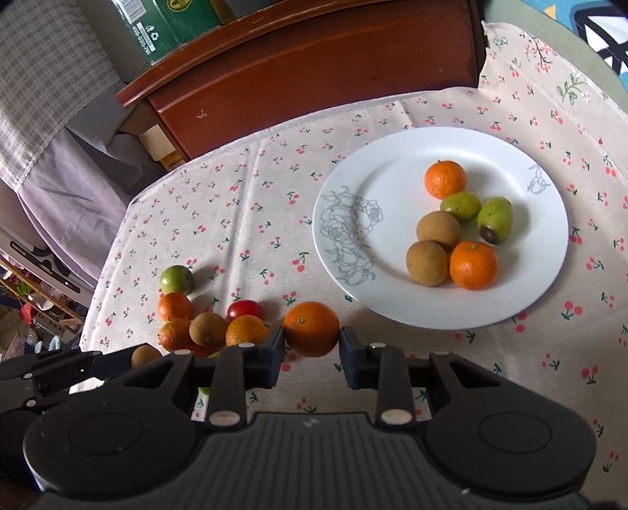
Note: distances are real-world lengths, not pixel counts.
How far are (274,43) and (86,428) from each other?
36.3 centimetres

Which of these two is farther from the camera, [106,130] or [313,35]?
[106,130]

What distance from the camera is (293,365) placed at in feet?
0.604

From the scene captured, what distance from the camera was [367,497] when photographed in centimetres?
3.6

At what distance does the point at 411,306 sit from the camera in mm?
168

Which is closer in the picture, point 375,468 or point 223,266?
point 375,468

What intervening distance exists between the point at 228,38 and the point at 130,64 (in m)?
0.578

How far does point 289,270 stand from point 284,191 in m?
0.097

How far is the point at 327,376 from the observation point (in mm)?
172

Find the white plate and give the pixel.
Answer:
(393,306)

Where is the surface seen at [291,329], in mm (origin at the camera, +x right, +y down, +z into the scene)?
(-9, 32, 140)

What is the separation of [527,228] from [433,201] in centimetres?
8.0

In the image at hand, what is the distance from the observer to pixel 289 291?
219mm

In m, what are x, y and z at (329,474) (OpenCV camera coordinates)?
(0.003, 0.037, 0.041)

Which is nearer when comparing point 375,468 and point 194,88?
point 375,468

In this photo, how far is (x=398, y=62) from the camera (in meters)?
0.280

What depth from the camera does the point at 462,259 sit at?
0.508 ft

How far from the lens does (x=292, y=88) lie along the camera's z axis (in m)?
0.316
